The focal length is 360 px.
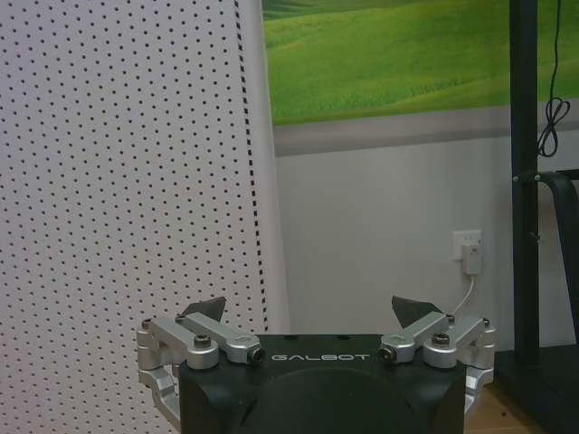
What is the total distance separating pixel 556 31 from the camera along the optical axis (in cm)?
91.4

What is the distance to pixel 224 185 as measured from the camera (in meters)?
0.479

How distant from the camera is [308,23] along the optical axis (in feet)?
3.086

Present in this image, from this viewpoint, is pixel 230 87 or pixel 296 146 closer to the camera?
pixel 230 87

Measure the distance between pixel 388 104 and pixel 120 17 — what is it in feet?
2.308

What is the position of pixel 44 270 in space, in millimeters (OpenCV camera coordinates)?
(-345, 66, 494)

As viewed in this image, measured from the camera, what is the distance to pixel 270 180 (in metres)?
0.504

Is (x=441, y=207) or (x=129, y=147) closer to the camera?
(x=129, y=147)

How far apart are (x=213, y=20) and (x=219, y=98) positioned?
0.327ft

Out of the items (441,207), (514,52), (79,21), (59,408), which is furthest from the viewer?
(441,207)

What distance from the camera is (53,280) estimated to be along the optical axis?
49.6 centimetres

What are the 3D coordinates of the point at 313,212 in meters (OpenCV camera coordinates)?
(0.062, -0.031, 1.002)

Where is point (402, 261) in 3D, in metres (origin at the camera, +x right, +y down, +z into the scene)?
(0.317, 0.110, 1.016)

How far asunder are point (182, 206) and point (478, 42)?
3.020ft

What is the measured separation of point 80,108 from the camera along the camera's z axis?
472 millimetres

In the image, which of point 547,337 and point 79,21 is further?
point 547,337

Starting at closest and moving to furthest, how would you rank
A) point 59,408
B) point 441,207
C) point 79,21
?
1. point 79,21
2. point 59,408
3. point 441,207

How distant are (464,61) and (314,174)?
50.3 centimetres

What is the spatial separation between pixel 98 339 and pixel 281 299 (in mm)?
267

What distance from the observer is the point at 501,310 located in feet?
3.377

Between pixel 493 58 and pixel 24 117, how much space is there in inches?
41.92

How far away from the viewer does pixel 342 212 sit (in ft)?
3.285

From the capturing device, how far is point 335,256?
101.7cm
